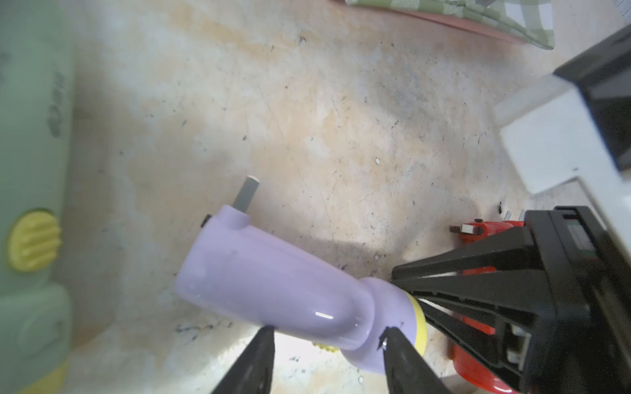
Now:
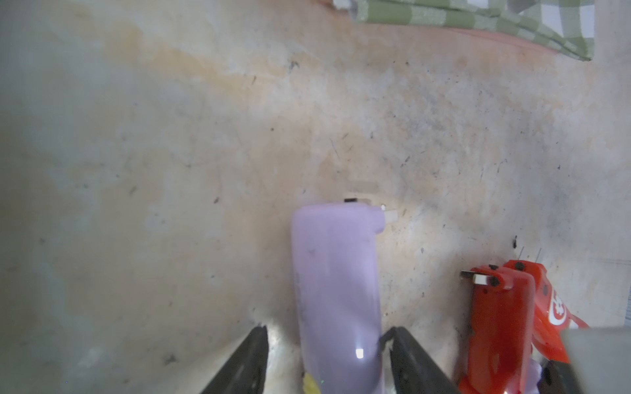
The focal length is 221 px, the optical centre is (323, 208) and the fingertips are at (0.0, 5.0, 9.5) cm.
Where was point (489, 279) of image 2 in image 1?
[475, 229]
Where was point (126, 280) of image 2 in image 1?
[177, 191]
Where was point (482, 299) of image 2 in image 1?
[469, 246]
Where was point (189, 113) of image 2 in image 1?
[225, 69]
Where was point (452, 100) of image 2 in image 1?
[432, 78]
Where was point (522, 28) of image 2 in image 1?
[485, 17]
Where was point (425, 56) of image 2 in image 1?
[407, 39]
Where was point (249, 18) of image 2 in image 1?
[269, 3]
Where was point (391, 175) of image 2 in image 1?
[383, 134]
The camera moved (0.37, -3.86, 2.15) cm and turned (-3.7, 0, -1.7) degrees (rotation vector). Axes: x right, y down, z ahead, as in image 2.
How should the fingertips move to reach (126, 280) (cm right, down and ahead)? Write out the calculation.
In image 1: (177, 191)
Lens distortion: small
Without the rotation = (177, 191) rotated by (3.7, 0, 1.7) degrees = (177, 172)
Shift in y = 172 − 280 = -108 px
Pixels from centre = 172 − 208 = -36 px
Depth = (focal length × move down − pixels from centre × move ahead) ÷ shift = (221 × (-3.86) − (-36) × 2.15) ÷ (-108) = (-853.06 − (-77.4)) ÷ (-108) = -775.66 ÷ (-108) = 7.2 cm
Right of the camera = (x − centre x) × depth ÷ focal length = (126 − 323) × 7.2 ÷ 221 = -6.4 cm
Down from the camera = (y − centre y) × depth ÷ focal length = (280 − 208) × 7.2 ÷ 221 = 2.3 cm
Offset = (right, down, depth) − fingertips = (-6.4, 2.3, 7.2) − (0.0, 5.0, 9.5) = (-6.4, -2.7, -2.3) cm
Would closing now pinch that exact spot? no
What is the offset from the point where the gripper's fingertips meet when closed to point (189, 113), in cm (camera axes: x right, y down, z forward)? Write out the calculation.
In image 1: (225, 69)
Lens distortion: small, but non-square pixels can throw off triangulation
Depth by eye ≈ 8.1 cm
Right of the camera ≈ -5.0 cm
Down from the camera ≈ -3.3 cm
Offset = (right, down, depth) − fingertips = (-5.0, -3.3, 8.1) − (0.0, 5.0, 9.5) = (-5.0, -8.3, -1.4) cm
Would closing now pinch that exact spot? no
